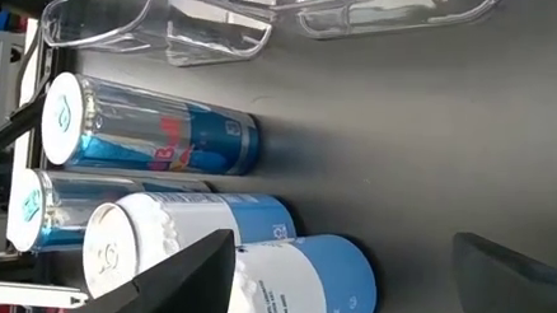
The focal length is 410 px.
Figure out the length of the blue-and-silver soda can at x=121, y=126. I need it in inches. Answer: around 5.5 inches
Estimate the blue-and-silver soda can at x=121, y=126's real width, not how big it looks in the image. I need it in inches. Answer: About 2.0 inches, judging by the image.
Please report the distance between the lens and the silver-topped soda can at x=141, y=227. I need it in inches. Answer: Close to 8.3 inches.
